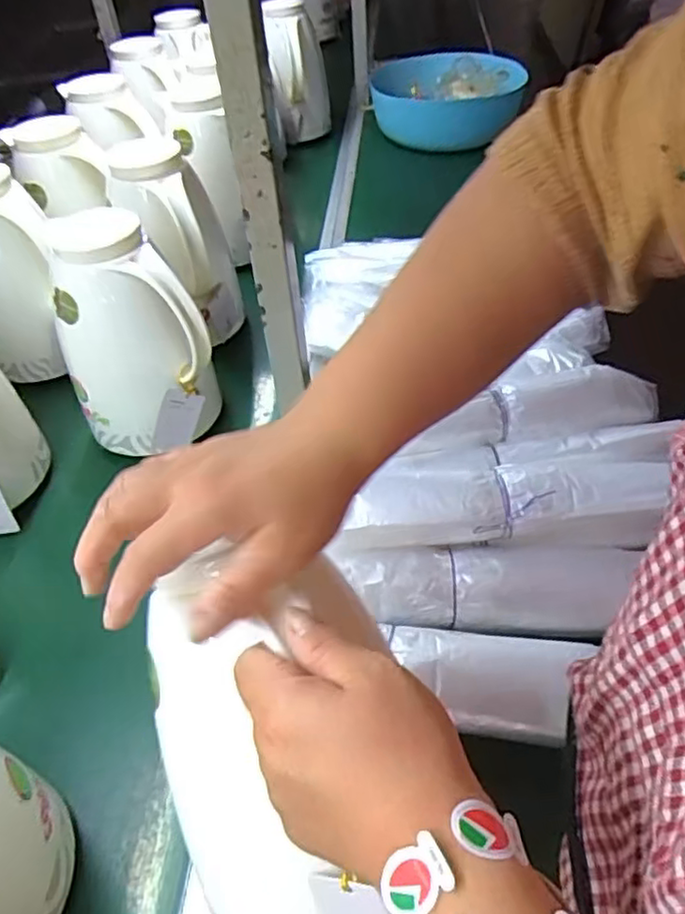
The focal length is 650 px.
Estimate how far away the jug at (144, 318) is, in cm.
71.7
